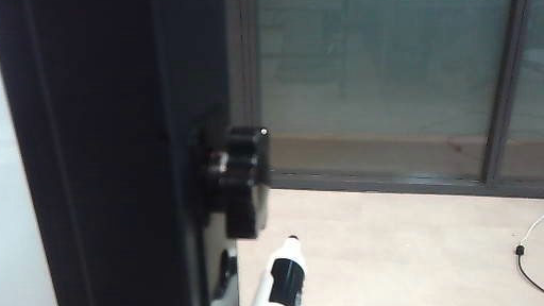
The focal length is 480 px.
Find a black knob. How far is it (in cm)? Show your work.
Pixel: (238, 171)
Opposite edges: (239, 126), (239, 237)
Apparent size = 237 − 126 = 111 px
True size ≈ 2.2 cm
Distance = focal length × true size ÷ apparent size = 480 × 2.2 ÷ 111 = 9.5 cm
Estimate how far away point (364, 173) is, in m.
2.260
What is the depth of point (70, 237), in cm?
9.2
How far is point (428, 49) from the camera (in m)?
1.984
